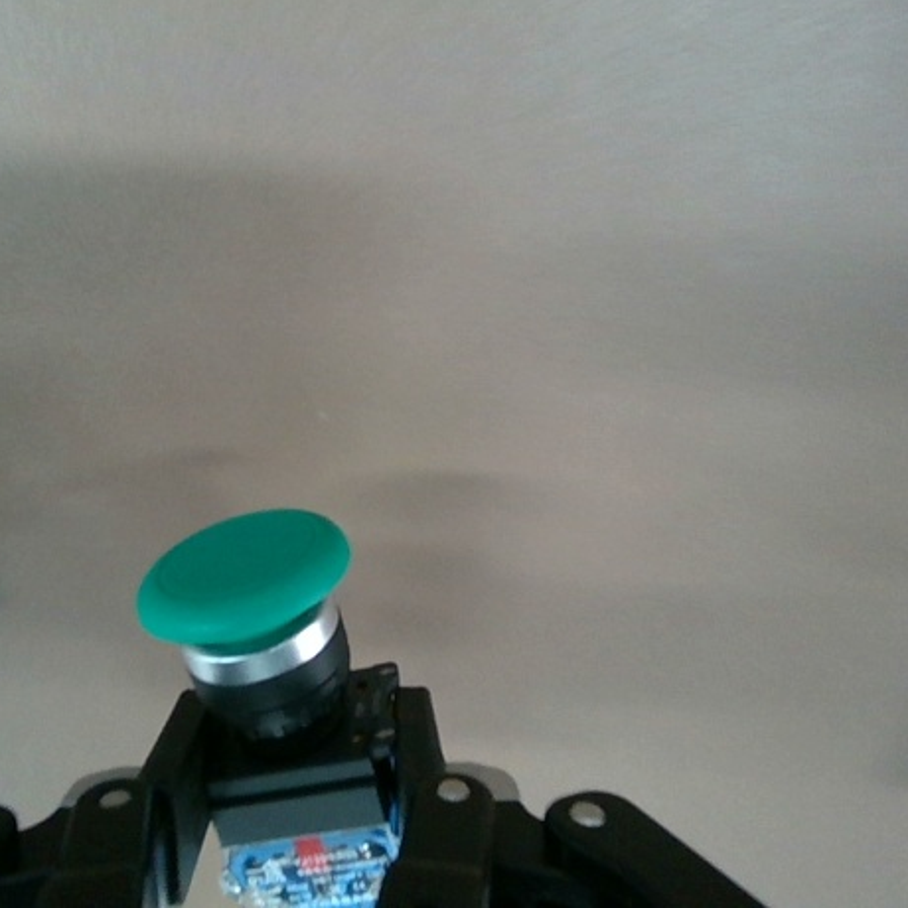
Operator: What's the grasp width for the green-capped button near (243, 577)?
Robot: about 37 mm
